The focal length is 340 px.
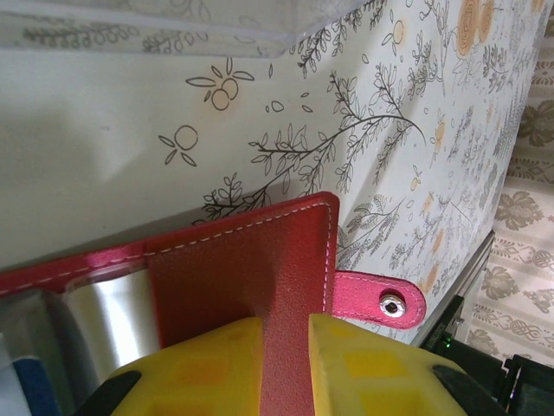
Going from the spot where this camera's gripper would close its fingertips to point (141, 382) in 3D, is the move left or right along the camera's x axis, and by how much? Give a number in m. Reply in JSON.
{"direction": "left", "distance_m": 0.027}

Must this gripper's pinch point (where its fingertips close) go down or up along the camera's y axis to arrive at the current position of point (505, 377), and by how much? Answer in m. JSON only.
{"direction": "down", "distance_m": 0.129}

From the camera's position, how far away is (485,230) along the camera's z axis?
47.8 cm

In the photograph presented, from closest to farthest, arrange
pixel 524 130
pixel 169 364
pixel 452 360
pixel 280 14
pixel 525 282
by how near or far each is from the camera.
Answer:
1. pixel 169 364
2. pixel 280 14
3. pixel 452 360
4. pixel 524 130
5. pixel 525 282

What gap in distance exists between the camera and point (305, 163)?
112mm

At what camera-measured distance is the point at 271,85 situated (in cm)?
9.1

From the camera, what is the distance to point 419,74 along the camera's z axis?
165 mm

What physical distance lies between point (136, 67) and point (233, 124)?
0.027m

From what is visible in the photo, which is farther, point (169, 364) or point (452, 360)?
point (452, 360)

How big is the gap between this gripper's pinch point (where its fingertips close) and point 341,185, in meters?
0.063

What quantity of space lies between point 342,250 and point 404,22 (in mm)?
100

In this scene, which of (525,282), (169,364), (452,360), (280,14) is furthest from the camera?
(525,282)

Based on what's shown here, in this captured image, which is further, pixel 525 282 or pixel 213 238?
pixel 525 282

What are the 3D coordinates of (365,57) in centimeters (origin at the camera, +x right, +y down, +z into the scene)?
(3.2, -5.5, 12.3)

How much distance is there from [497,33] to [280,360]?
0.288m

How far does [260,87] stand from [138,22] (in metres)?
0.035

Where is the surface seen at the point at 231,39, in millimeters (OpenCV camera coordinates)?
(-11, -39, 77)

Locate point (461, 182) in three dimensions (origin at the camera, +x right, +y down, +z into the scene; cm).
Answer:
(15.9, -2.3, 29.3)

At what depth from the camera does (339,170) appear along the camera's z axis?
13.0 cm

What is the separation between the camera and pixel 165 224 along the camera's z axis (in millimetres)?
77

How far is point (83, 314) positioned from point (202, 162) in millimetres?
40

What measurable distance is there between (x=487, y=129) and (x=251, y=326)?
330 mm

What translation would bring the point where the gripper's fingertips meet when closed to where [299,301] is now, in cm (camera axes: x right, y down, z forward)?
(0.4, -0.5, 1.3)

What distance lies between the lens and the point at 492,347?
635 millimetres

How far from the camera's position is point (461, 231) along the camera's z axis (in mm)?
353

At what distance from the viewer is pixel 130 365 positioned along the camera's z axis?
0.066 m

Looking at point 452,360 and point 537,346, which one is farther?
point 537,346
